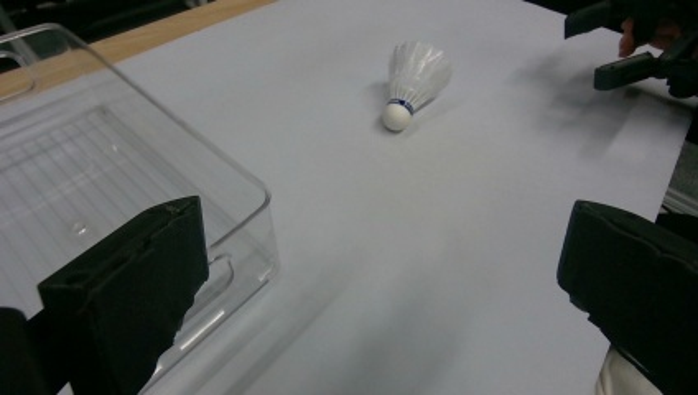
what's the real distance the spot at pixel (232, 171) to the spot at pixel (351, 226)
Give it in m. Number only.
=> 0.104
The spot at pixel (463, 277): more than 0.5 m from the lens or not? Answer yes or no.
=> No.
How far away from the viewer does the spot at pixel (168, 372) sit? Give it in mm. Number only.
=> 199
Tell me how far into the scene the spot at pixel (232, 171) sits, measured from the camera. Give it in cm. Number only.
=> 19.5
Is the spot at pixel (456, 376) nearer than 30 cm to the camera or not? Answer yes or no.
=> Yes.
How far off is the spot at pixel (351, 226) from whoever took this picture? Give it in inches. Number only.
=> 10.5
